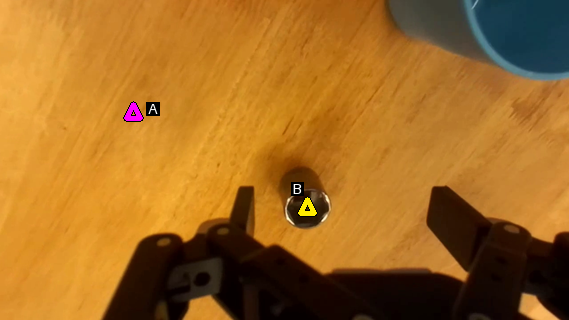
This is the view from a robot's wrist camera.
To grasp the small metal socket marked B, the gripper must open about 2.4 centimetres.
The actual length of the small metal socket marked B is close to 3.6 centimetres.
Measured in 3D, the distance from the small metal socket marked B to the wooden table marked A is 10.9 centimetres.
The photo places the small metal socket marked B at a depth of 18.5 centimetres.
